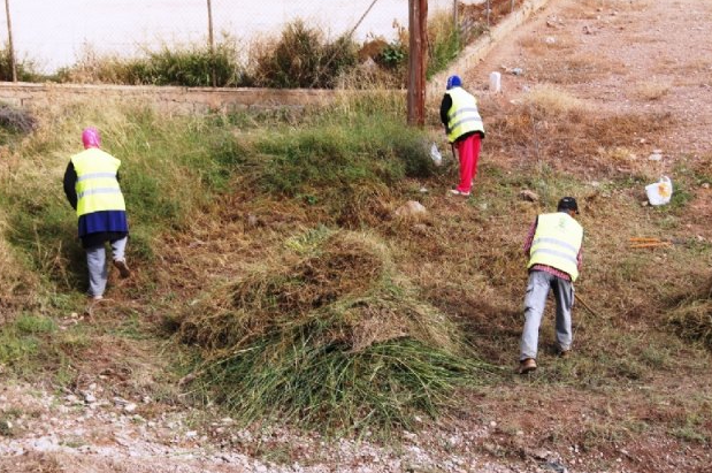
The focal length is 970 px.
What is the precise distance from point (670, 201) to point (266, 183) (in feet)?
14.1

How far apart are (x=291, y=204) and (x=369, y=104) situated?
100.0 inches

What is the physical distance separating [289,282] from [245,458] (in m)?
1.71

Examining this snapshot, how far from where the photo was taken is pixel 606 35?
1739cm

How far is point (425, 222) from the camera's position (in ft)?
32.2

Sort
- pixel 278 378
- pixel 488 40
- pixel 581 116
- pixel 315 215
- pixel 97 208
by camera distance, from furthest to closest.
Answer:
pixel 488 40 > pixel 581 116 > pixel 315 215 > pixel 97 208 > pixel 278 378

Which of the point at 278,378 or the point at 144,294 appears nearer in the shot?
the point at 278,378

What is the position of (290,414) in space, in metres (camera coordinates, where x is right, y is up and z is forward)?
(-0.45, -1.22, 6.60)

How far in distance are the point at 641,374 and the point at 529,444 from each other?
4.61ft

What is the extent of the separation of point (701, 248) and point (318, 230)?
3.77 meters

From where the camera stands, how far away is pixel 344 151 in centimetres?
1054

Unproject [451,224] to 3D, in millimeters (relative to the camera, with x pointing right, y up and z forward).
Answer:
(972, 117, 9838)

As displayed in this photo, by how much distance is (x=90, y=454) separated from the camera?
5822 mm

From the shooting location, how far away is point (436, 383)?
6.88 metres

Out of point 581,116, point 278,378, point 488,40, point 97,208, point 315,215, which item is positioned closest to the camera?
point 278,378

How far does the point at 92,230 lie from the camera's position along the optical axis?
8129 millimetres

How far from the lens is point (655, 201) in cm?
1022

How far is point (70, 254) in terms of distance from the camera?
28.9 ft

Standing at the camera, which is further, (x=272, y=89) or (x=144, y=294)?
(x=272, y=89)

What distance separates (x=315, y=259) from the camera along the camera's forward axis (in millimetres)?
7569

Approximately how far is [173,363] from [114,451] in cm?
147

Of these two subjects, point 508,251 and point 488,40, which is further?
point 488,40

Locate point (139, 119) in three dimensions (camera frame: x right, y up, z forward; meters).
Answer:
(-2.53, 1.37, 11.32)
